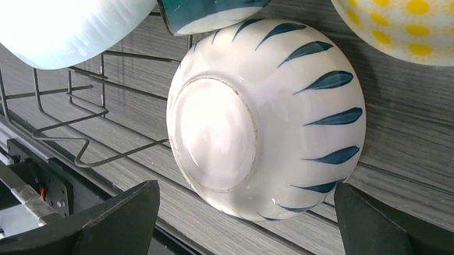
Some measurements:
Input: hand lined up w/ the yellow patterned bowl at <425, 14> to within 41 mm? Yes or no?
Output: no
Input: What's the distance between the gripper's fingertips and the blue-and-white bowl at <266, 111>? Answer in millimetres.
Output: 45
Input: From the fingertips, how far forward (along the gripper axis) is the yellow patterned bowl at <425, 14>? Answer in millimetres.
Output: 10
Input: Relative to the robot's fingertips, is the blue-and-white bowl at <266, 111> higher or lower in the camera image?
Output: higher
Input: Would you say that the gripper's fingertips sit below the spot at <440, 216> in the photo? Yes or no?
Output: no
